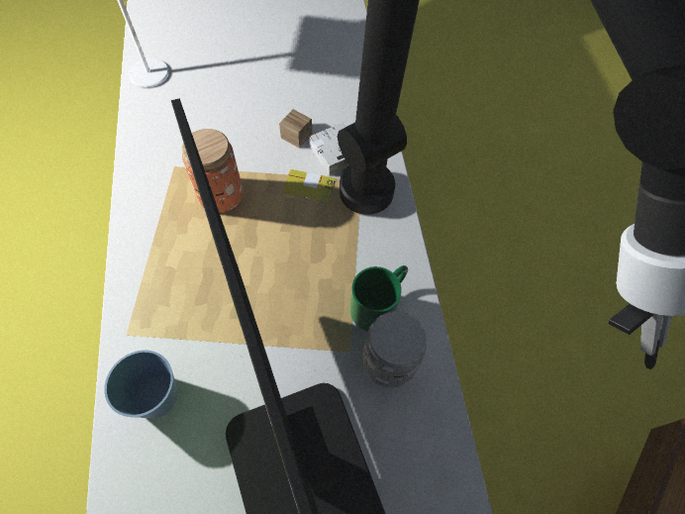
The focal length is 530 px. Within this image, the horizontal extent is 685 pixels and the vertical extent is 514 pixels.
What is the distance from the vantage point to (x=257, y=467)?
0.72m

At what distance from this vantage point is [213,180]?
83.1cm

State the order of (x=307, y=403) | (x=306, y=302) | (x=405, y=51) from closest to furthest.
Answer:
(x=405, y=51)
(x=307, y=403)
(x=306, y=302)

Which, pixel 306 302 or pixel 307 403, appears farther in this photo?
pixel 306 302

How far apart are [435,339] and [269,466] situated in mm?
305

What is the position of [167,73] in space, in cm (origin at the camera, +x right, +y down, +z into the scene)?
(-35.4, -37.2, 106.1)

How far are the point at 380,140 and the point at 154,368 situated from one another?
0.47m

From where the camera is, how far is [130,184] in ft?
3.09

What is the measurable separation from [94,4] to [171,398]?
1984mm

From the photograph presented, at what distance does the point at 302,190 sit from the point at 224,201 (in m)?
0.14

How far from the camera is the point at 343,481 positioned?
71.7 cm

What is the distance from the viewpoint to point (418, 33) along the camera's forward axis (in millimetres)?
2068

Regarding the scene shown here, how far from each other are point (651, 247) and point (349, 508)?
0.50 meters

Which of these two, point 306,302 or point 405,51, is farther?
point 306,302

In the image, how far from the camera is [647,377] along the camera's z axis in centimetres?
144.7

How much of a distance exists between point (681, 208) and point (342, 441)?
0.52 m

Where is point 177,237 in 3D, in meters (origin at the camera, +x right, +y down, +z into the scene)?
(-0.279, -0.034, 0.895)

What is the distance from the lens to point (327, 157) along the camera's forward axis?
0.94 metres

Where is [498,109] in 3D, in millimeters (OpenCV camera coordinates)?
(567, -536, 1890)

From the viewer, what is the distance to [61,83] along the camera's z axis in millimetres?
1902

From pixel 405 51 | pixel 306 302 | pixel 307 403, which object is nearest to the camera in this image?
pixel 405 51

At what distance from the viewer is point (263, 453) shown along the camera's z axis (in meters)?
0.73
